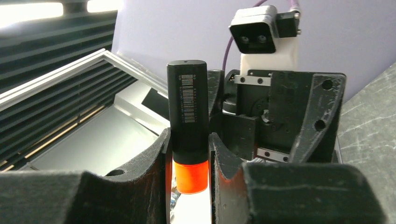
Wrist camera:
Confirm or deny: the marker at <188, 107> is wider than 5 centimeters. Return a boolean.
false
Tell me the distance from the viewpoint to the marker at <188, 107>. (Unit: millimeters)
129 millimeters
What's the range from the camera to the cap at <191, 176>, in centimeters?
15 centimeters
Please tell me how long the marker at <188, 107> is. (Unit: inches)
4 inches
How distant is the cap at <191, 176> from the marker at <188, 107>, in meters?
0.06 meters
